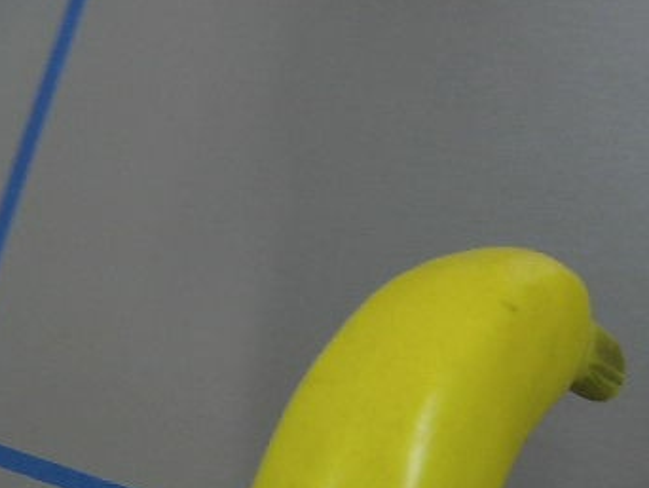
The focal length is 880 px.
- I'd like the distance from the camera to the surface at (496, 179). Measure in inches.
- 16.4 inches
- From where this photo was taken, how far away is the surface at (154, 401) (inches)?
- 16.0 inches
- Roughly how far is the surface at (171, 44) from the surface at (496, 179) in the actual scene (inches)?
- 7.2 inches
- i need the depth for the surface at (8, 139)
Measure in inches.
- 18.1 inches
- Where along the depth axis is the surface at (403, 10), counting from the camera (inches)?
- 17.7 inches
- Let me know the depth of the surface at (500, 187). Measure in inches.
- 16.4 inches
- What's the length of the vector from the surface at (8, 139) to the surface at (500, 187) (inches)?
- 10.1 inches
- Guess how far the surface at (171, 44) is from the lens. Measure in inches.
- 18.2 inches
